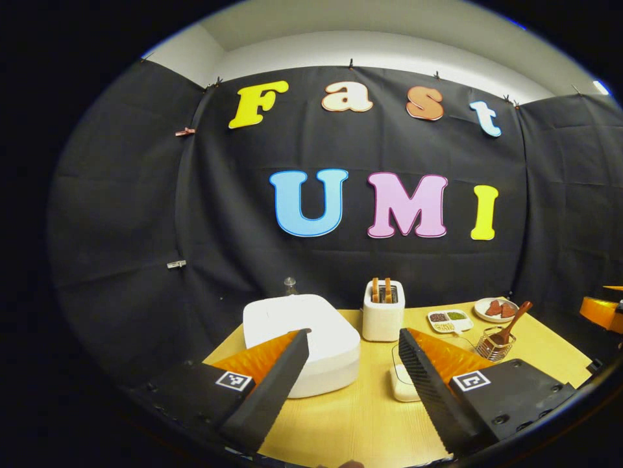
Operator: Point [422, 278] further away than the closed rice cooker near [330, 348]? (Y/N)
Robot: Y.
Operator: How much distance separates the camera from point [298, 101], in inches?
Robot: About 32 in.
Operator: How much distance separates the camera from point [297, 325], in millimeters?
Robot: About 422 mm.
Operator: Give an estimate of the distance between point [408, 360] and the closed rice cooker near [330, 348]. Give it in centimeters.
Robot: About 27 cm.
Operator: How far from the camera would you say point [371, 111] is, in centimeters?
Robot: About 75 cm.
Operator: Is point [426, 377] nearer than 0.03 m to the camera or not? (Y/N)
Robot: N.
